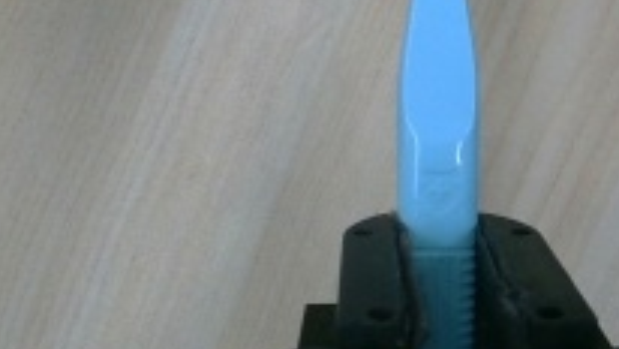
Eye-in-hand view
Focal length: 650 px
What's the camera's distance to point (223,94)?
About 156 mm.
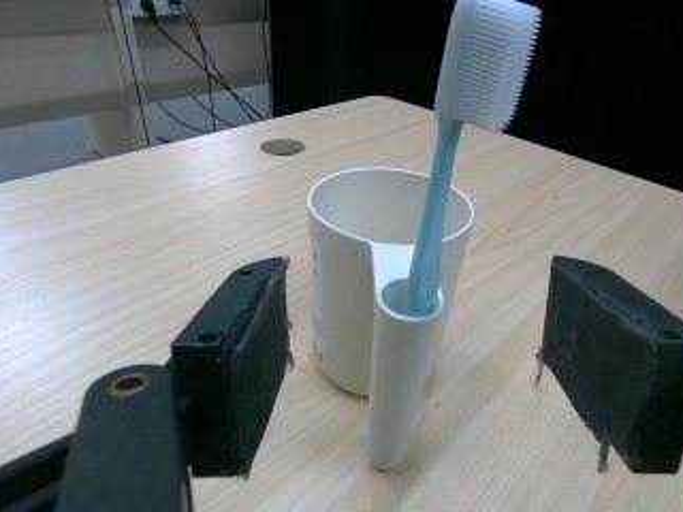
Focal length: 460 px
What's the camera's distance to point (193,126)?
About 1755 mm.
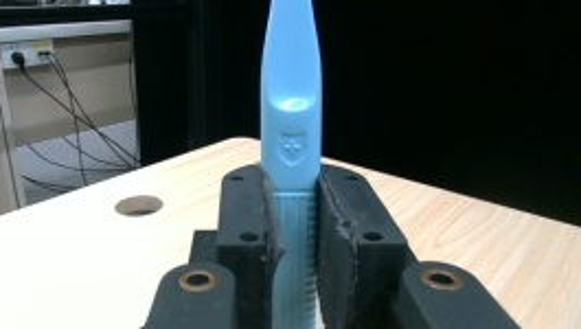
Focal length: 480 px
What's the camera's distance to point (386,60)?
About 1002 mm.
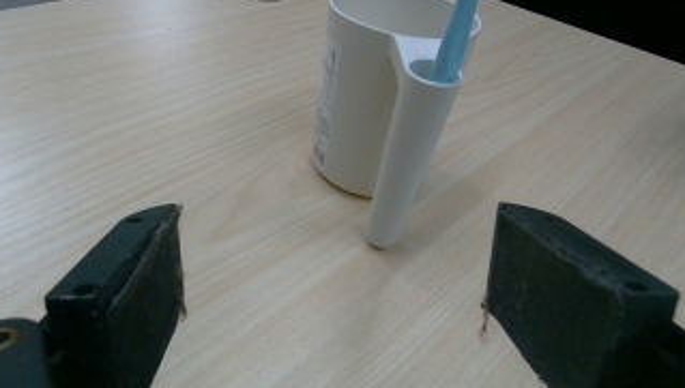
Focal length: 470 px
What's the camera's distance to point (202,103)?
About 323 mm.
